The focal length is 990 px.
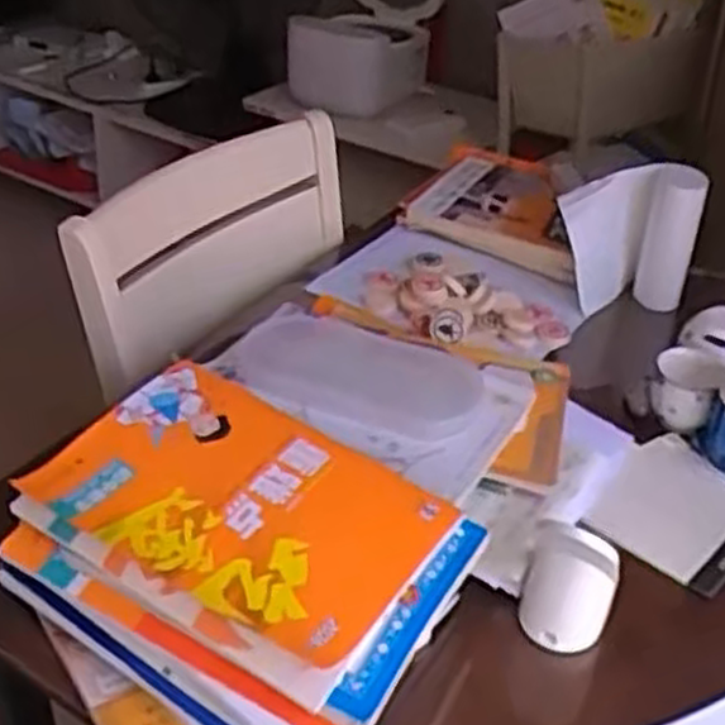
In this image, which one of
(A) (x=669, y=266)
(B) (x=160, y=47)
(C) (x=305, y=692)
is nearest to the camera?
(C) (x=305, y=692)

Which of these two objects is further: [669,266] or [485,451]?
[669,266]

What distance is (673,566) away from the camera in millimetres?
847

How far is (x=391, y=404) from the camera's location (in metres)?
0.886

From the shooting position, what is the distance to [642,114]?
171.7 centimetres

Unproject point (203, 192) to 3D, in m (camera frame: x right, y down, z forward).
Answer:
(-0.182, -0.194, 1.120)

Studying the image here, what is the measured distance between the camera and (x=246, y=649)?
2.129 feet

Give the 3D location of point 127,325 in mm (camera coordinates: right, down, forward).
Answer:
(-246, -39, 1039)

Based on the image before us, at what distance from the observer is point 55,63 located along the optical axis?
2.679 metres

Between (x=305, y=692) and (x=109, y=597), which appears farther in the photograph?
(x=109, y=597)

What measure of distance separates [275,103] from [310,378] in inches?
55.50

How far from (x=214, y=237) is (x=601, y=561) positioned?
626mm

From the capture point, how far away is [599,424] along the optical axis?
932 millimetres

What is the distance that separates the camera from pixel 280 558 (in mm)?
694

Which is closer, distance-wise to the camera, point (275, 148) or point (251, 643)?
point (251, 643)

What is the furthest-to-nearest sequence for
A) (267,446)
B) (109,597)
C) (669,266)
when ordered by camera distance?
1. (669,266)
2. (267,446)
3. (109,597)

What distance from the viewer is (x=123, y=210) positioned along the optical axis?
1.016 meters

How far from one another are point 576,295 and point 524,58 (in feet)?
2.522

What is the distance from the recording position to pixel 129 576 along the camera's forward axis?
68.8cm

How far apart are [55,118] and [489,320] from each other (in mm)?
1850

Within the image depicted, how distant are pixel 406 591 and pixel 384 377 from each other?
0.910 ft

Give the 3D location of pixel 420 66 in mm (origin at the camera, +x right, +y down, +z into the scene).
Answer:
(134, -684, 2235)

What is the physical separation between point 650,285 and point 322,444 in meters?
0.528
